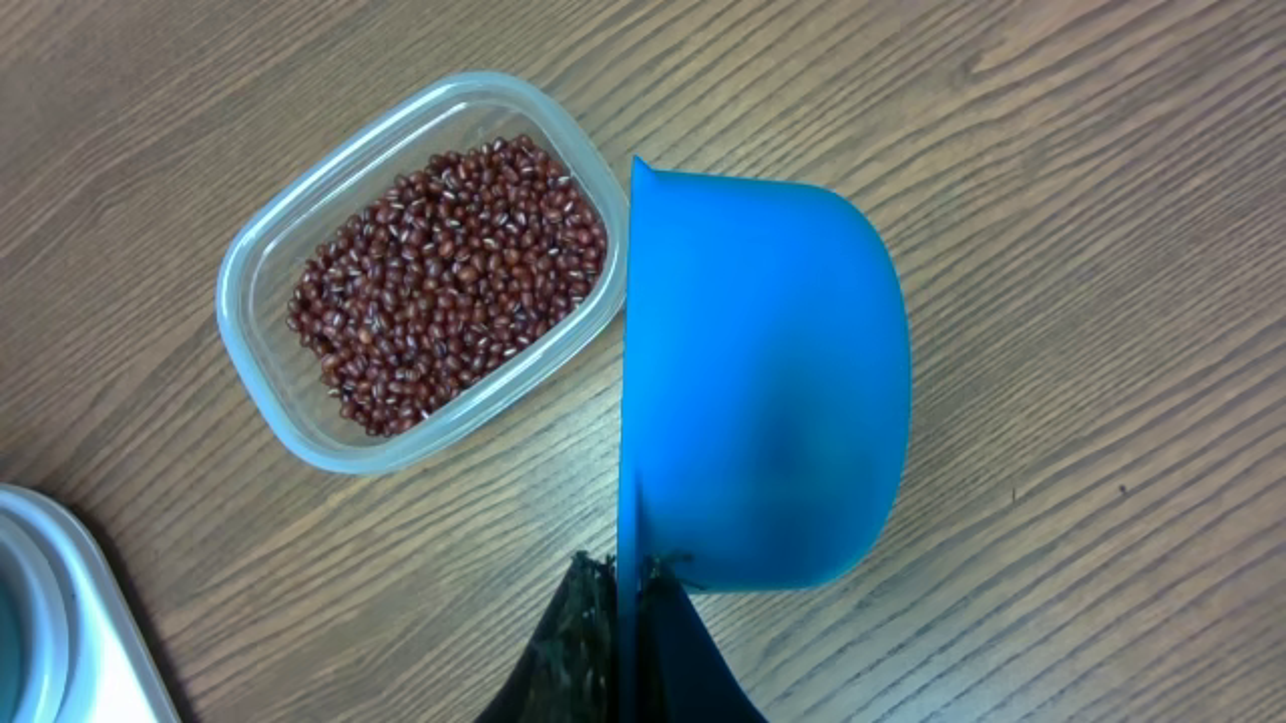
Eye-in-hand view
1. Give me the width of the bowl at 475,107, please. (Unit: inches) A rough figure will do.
Around 6 in across.
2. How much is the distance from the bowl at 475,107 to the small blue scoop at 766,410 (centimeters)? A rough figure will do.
Roughly 21 cm in a straight line.
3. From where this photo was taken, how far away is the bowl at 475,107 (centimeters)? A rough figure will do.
That's 26 cm.
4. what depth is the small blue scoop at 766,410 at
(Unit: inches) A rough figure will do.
The small blue scoop at 766,410 sits about 4 in away.
